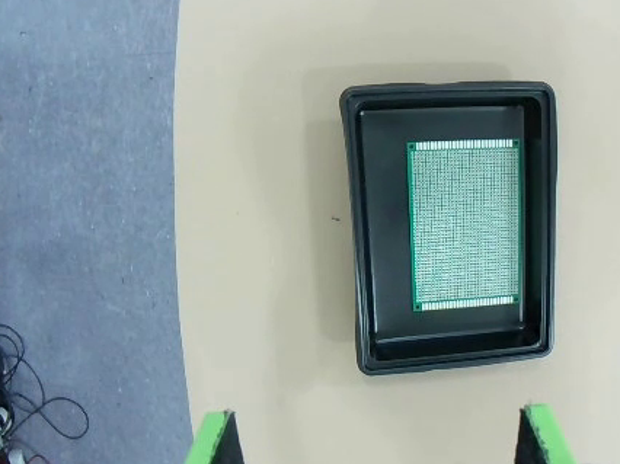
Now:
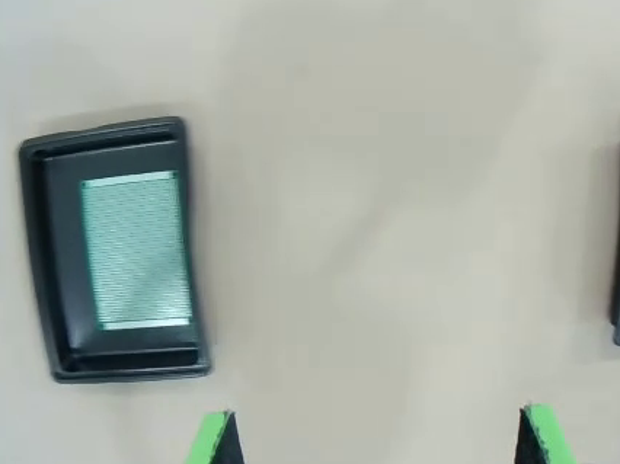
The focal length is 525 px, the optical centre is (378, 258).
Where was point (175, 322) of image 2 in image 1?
[499, 301]
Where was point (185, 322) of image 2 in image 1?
[510, 300]
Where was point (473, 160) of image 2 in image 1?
out of view
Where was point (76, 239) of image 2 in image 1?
[394, 208]
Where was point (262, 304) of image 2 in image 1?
[584, 282]
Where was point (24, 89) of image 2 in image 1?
[325, 26]
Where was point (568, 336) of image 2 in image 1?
out of view
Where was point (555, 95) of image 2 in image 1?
out of view
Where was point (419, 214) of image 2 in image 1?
out of view
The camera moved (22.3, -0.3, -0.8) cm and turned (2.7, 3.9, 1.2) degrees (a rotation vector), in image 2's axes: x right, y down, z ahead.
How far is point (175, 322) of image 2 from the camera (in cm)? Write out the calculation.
Same point in image 1: (499, 301)
Lens distortion: too large to triangulate
Depth by eye ≈ 39.1 cm
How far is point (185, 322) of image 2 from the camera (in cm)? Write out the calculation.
Same point in image 1: (510, 300)
Lens distortion: too large to triangulate
Depth by eye ≈ 39.2 cm
